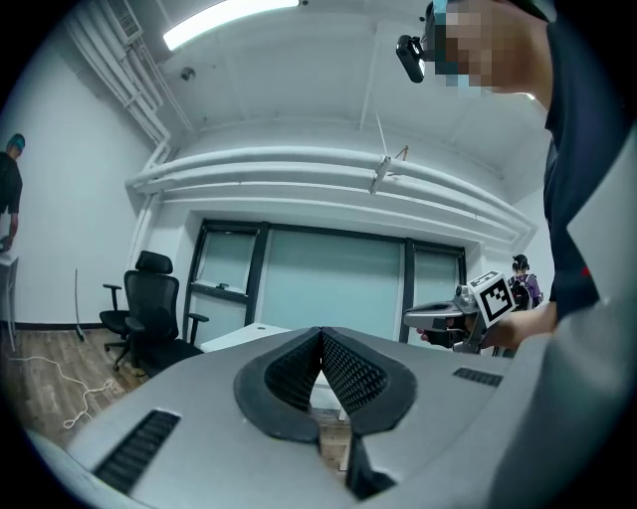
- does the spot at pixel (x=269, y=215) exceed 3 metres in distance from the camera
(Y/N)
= N.
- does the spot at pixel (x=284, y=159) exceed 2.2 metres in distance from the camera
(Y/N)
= N.
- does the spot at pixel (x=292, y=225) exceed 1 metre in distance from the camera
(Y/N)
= Y.
